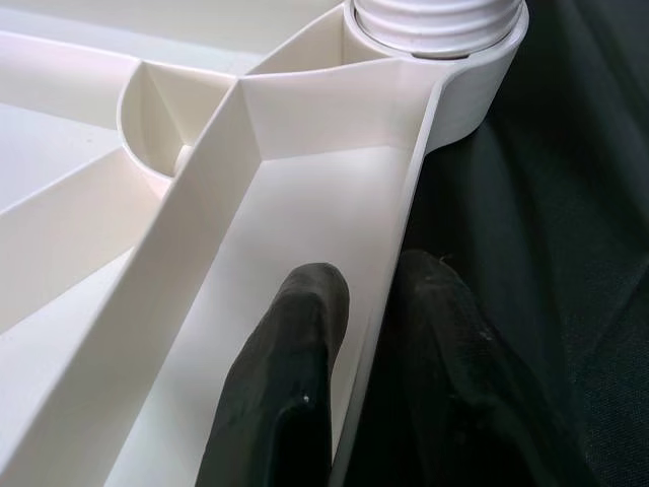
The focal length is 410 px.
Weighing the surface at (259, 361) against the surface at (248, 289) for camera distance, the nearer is the surface at (259, 361).
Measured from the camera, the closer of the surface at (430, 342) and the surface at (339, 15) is the surface at (430, 342).
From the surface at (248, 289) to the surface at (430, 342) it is 8 cm.
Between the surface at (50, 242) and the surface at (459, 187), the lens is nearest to the surface at (50, 242).
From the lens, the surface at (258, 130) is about 17 cm away.
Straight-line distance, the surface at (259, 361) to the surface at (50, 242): 11 cm.
